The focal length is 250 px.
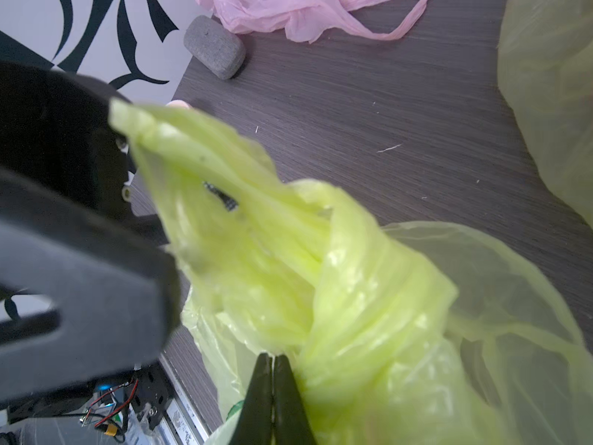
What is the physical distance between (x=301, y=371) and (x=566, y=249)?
0.742 ft

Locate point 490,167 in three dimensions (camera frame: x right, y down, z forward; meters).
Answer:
(0.165, -0.044, 0.225)

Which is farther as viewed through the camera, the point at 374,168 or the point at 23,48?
the point at 23,48

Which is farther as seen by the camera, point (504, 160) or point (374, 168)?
point (374, 168)

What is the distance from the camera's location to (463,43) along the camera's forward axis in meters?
0.25

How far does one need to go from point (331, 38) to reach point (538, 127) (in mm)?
240

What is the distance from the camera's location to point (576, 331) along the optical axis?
0.607ft

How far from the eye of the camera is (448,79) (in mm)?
254

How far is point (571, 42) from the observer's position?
0.18 m

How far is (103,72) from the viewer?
429mm

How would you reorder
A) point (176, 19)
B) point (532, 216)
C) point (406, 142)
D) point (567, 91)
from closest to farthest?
point (567, 91) < point (532, 216) < point (406, 142) < point (176, 19)

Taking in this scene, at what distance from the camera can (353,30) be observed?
0.30 m

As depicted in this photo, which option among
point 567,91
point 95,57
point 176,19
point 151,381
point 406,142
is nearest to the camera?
point 567,91

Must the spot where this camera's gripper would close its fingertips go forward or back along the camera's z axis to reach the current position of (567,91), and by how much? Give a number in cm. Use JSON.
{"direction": "forward", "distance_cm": 8.9}

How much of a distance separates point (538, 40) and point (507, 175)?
9.1cm

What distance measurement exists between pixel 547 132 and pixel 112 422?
21.46 inches

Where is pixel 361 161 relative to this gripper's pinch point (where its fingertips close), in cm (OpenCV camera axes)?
(7.6, -11.3, 18.3)

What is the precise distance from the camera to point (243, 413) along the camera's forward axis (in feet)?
0.21

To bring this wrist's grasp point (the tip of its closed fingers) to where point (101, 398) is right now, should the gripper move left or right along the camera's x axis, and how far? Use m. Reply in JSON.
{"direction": "left", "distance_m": 0.258}

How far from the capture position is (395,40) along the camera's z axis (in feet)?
0.94

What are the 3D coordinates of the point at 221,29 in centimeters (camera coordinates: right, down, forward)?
(-11.8, -27.9, 38.2)

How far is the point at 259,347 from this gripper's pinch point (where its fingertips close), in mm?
12

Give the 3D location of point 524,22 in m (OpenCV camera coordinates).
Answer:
(0.171, -0.140, 0.201)

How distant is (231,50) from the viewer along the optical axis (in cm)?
36.8

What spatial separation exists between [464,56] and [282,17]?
227mm

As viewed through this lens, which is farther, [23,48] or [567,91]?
[23,48]
